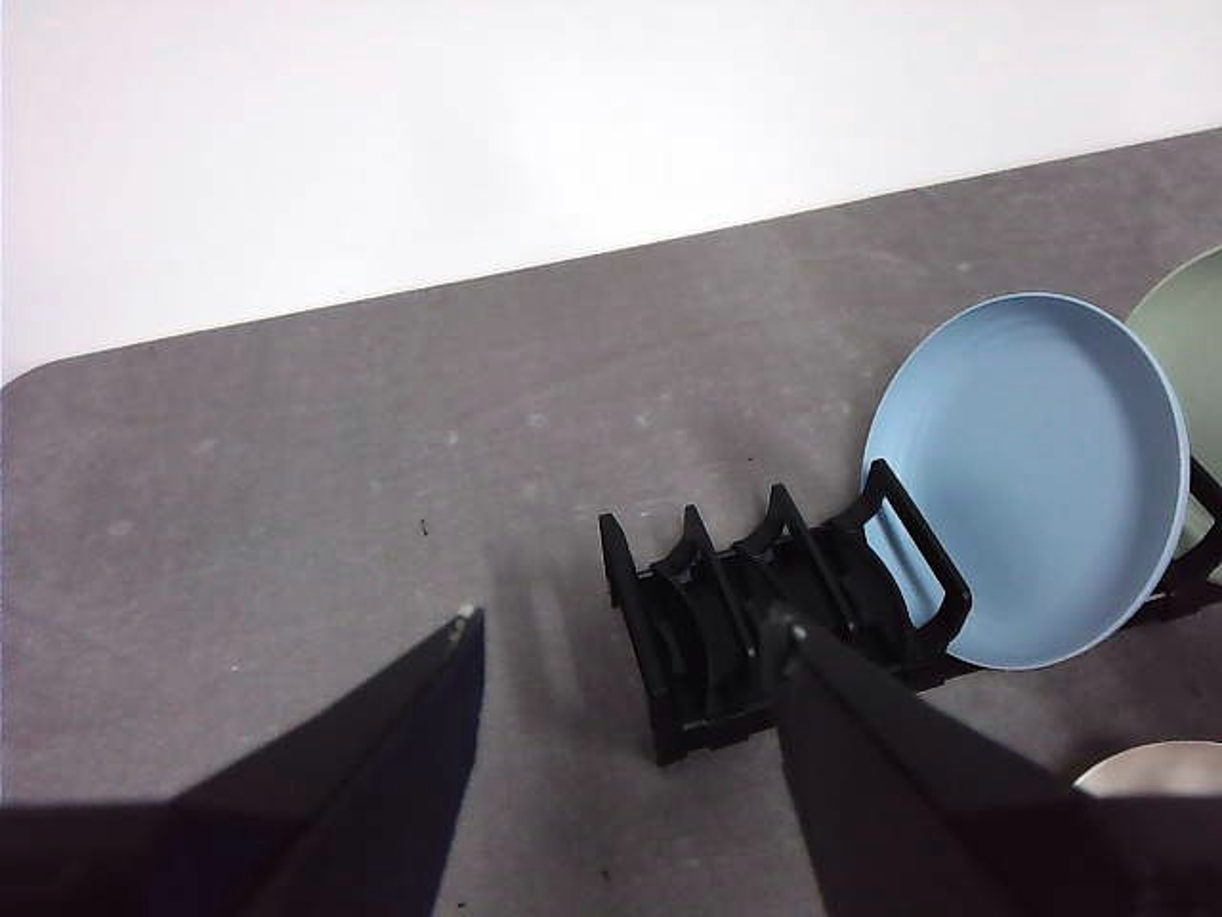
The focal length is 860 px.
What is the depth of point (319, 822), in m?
0.08
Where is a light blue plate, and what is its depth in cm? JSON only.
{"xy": [1028, 425], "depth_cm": 49.1}
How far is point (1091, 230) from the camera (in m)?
0.80
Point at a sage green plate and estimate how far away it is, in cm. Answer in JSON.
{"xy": [1177, 319], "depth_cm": 55.2}
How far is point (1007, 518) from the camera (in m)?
0.50
